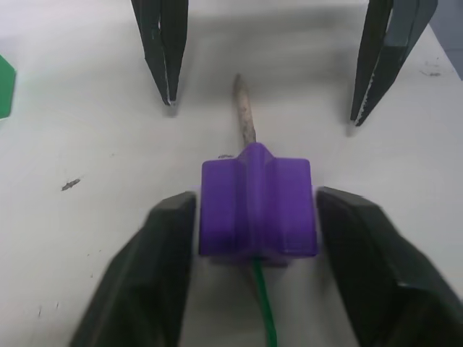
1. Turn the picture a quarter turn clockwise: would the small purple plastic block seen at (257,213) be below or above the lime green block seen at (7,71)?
below
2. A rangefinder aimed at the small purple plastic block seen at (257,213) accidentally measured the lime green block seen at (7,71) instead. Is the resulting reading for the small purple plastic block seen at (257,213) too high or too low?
too high
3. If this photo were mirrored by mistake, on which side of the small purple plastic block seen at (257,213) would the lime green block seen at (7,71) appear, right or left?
right
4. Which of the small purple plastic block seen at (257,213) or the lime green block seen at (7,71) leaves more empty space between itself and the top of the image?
the small purple plastic block
